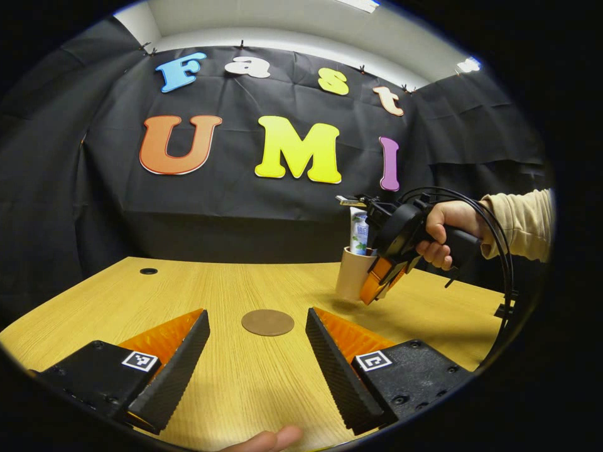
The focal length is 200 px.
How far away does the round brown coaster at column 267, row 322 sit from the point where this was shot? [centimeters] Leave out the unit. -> 33.4
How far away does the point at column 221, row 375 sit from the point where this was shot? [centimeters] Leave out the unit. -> 17.9
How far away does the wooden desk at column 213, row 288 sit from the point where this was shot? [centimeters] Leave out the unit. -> 45.4
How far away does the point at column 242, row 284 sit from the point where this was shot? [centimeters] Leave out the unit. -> 50.8
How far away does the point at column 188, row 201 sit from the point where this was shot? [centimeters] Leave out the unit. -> 57.4
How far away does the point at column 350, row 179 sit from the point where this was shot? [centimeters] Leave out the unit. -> 83.4
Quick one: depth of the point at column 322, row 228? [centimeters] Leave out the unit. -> 79.2
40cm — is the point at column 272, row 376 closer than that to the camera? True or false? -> true
